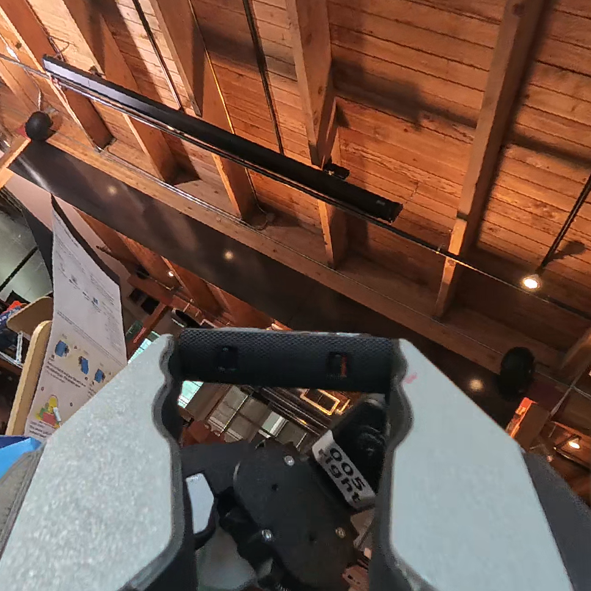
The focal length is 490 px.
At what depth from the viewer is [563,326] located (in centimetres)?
433.3

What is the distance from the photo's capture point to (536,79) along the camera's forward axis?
2948 mm

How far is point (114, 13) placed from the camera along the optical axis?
4.810m

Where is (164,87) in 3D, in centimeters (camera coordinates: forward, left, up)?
(525.0, 128.6, 191.8)

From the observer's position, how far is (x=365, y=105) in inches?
151.14

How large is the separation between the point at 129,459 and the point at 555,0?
315.2 cm

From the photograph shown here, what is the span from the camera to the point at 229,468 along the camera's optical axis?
0.718 ft

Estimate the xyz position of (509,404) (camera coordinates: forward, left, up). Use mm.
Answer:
(4480, -1980, -1057)

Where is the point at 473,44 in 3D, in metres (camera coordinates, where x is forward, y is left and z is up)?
(3.035, -0.973, 1.305)

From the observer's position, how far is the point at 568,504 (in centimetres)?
7.6

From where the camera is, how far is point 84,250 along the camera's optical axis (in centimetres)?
98.7

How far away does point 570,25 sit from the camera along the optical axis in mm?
2674

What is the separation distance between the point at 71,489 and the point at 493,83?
10.193 ft

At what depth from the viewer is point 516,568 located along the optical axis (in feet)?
0.212

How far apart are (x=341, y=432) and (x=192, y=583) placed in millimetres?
147

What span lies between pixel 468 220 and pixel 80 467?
12.741 ft
